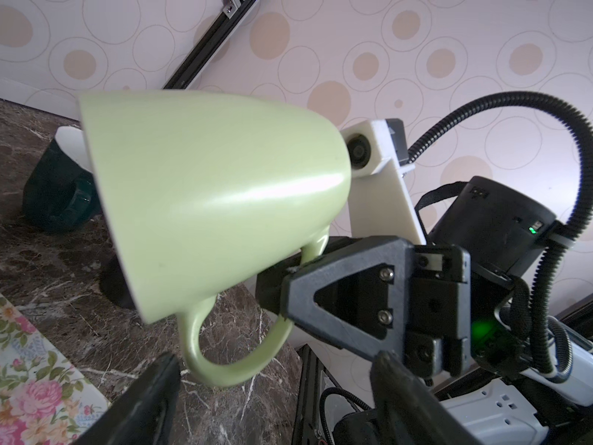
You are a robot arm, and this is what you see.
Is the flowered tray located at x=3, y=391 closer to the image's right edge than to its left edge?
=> No.
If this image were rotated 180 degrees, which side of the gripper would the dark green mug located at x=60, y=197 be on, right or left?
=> Right.
